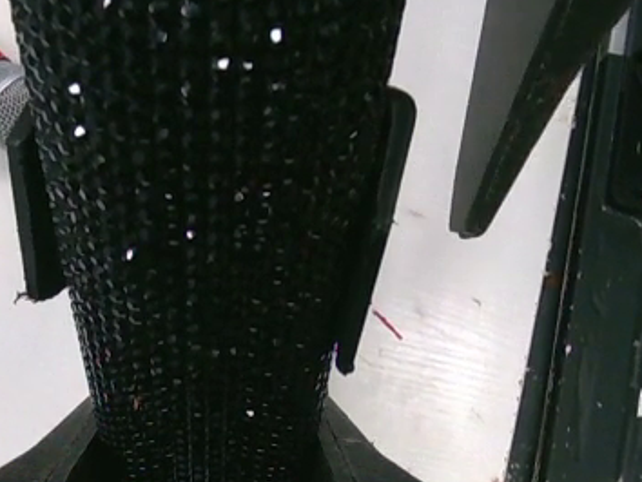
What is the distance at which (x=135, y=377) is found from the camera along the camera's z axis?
0.317 ft

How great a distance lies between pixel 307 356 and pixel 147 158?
4.0 centimetres

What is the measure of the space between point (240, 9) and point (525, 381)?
396 millimetres

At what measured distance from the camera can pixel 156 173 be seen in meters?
0.076

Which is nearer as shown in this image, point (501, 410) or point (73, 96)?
point (73, 96)

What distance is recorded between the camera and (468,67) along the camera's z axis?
49.3 centimetres

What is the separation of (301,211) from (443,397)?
35.2 centimetres

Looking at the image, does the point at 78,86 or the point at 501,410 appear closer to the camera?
the point at 78,86

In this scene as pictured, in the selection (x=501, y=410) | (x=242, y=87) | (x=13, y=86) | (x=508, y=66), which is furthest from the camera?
(x=501, y=410)

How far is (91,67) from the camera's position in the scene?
0.070 metres

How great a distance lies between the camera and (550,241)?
45.9 centimetres

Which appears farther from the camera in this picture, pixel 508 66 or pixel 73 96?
pixel 508 66

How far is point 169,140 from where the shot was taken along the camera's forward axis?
0.242 feet

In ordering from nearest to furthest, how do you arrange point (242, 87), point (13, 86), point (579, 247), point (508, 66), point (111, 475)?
point (242, 87), point (111, 475), point (508, 66), point (13, 86), point (579, 247)

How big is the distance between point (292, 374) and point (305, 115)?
40 millimetres

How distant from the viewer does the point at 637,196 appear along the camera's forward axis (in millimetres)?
471

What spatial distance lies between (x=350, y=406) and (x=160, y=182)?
0.346 metres

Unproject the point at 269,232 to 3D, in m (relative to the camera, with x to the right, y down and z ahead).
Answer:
(-0.006, -0.001, 0.084)

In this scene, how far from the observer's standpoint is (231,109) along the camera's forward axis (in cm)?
7.3

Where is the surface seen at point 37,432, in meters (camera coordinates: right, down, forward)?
(-0.159, 0.107, 0.375)

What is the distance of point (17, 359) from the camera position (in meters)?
0.387

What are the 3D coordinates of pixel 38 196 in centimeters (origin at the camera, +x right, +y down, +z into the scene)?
(-3.6, -0.6, 9.0)

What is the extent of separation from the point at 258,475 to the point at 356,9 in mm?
72
